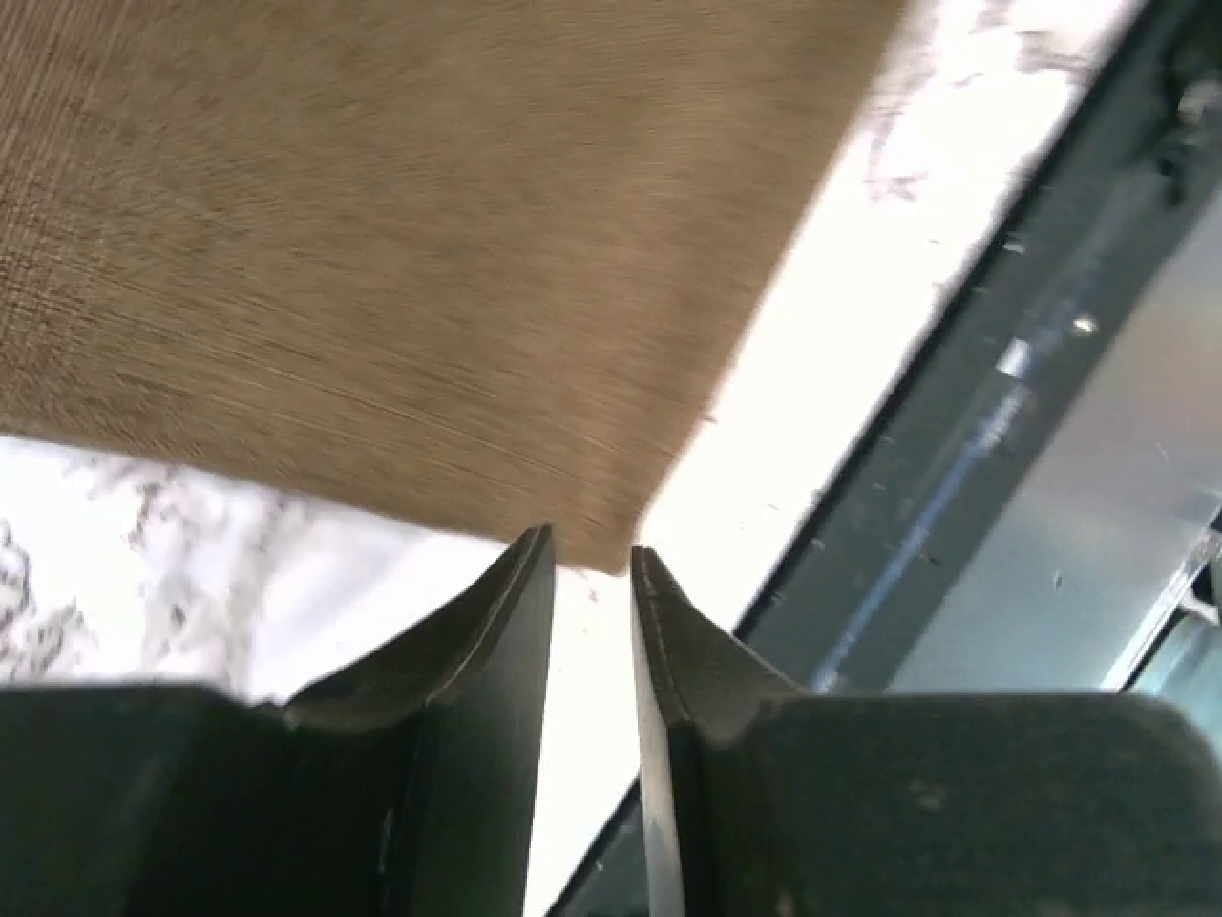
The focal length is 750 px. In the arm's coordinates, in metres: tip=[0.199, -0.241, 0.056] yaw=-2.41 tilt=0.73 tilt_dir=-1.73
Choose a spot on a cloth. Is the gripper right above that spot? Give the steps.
Cloth: at (422, 262)
Spot straight below the gripper: (489, 484)
Error right in the picture ≈ -0.013 m
Error up in the picture ≈ 0.055 m
Picture right, in the arm's axes = (cos(yaw), sin(yaw)) = (cos(-2.41), sin(-2.41)) = (-0.744, -0.668)
Picture up, in the arm's axes = (-sin(yaw), cos(yaw)) = (0.668, -0.744)
Move = error right × picture right + error up × picture up = -0.013 × (-0.744, -0.668) + 0.055 × (0.668, -0.744) = (0.046, -0.032) m
Goal = tip + move = (0.199, -0.241) + (0.046, -0.032) = (0.245, -0.273) m
Length of the move = √(0.046² + (-0.032)²) = 0.056 m
Lined up (within 0.02 m)? 0.056 ≥ 0.02, so no
